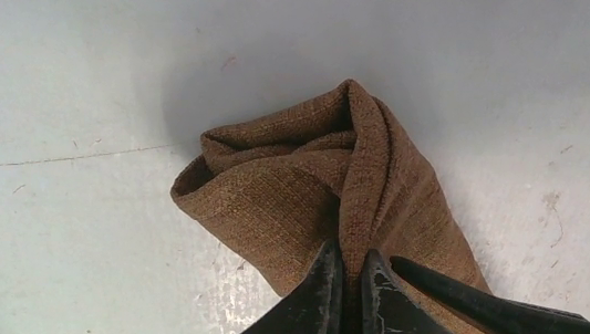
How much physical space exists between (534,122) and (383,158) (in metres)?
0.094

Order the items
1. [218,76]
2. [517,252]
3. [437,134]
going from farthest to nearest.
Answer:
[517,252] → [437,134] → [218,76]

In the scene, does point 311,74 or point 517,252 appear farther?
point 517,252

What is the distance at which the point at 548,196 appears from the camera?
0.221 m

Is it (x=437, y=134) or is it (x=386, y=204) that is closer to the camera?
(x=386, y=204)

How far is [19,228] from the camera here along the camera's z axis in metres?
0.183

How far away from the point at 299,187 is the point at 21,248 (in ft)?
0.370

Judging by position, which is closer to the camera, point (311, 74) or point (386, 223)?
point (386, 223)

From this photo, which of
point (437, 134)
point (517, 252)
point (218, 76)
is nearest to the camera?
point (218, 76)

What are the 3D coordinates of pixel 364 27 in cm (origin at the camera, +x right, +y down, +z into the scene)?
(2.4, -4.7, 16.2)

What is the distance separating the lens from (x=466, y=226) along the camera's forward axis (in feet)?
0.728

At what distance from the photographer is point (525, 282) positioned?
0.257 meters

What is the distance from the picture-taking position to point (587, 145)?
207 mm

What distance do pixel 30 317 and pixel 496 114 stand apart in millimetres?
209

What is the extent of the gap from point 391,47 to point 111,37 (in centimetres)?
8.9

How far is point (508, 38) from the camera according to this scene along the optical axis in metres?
0.172

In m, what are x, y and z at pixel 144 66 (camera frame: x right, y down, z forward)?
(-0.046, -0.031, 0.159)

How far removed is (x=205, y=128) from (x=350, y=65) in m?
0.055

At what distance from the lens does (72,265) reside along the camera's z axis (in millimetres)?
196

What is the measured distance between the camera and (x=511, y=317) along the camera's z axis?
11.8 centimetres

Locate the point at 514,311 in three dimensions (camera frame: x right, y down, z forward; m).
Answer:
(0.059, 0.039, 0.119)

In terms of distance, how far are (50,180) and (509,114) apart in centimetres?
17.5

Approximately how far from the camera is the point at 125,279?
0.670ft
